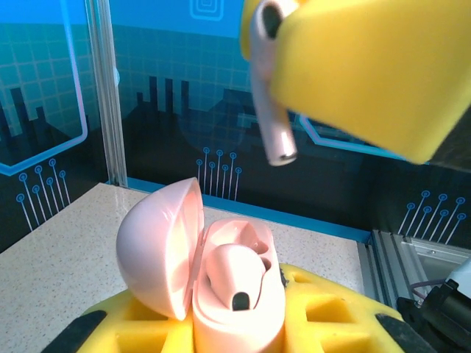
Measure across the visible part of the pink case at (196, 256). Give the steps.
Real span: about 4.2 cm
Endpoints: (137, 204), (282, 332)
Span in the image = sqrt((282 - 137)^2 + (332 - 204)^2) = 193 px
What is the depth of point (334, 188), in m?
0.71
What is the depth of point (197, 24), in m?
0.62
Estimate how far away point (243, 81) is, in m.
0.65
